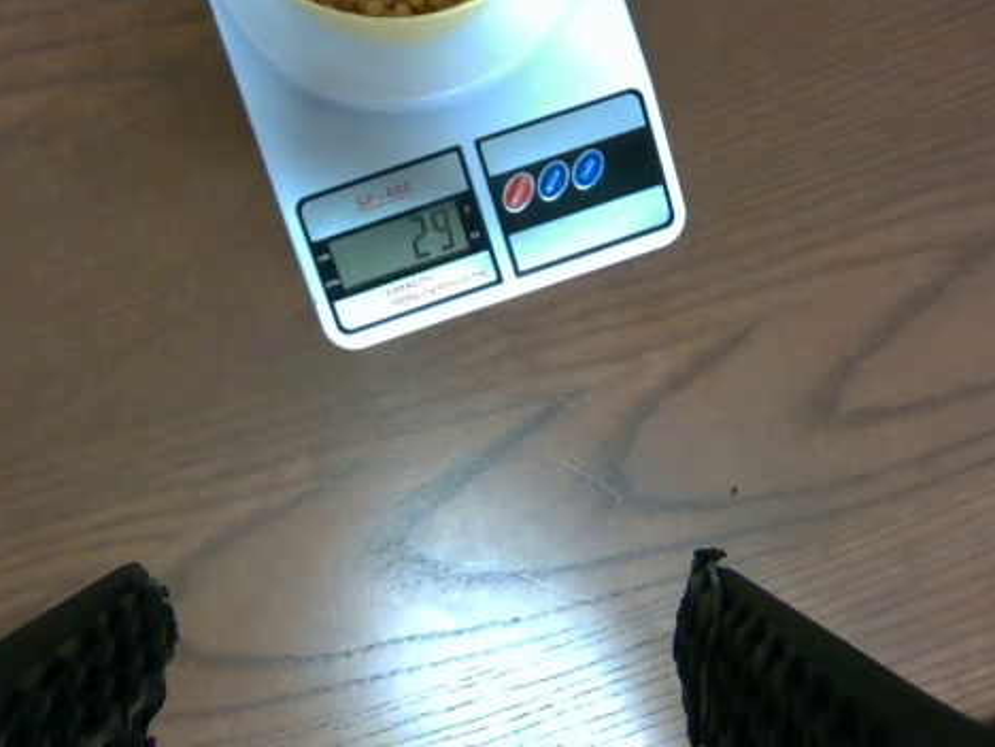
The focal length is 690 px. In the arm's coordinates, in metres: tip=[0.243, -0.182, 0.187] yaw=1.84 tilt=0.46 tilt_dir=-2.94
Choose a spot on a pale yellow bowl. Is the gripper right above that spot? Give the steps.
Pale yellow bowl: at (424, 26)
Spot straight below the gripper: (409, 445)
Offset right in the image ≈ 0.002 m
Offset up in the image ≈ 0.136 m
Image right, in the arm's axes = (cos(yaw), sin(yaw)) = (cos(1.84), sin(1.84)) = (-0.266, 0.964)
Image up, in the arm's axes = (-sin(yaw), cos(yaw)) = (-0.964, -0.266)
Move = offset right × image right + offset up × image up = 0.002 × (-0.266, 0.964) + 0.136 × (-0.964, -0.266) = (-0.132, -0.034) m
New position = tip + move = (0.243, -0.182) + (-0.132, -0.034) = (0.111, -0.216) m
Length of the move = √((-0.132)² + (-0.034)²) = 0.136 m
Lined up (within 0.02 m)? 0.136 ≥ 0.02, so no
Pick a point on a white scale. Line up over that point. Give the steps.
White scale: at (475, 181)
Spot straight below the gripper: (409, 445)
Offset right in the image ≈ 0.024 m
Offset up in the image ≈ 0.104 m
Image right, in the arm's axes = (cos(yaw), sin(yaw)) = (cos(1.84), sin(1.84)) = (-0.266, 0.964)
Image up, in the arm's axes = (-sin(yaw), cos(yaw)) = (-0.964, -0.266)
Move = offset right × image right + offset up × image up = 0.024 × (-0.266, 0.964) + 0.104 × (-0.964, -0.266) = (-0.107, -0.005) m
New position = tip + move = (0.243, -0.182) + (-0.107, -0.005) = (0.136, -0.187) m
Length of the move = √((-0.107)² + (-0.005)²) = 0.107 m
Already lined up (within 0.02 m)? 0.107 ≥ 0.02, so no
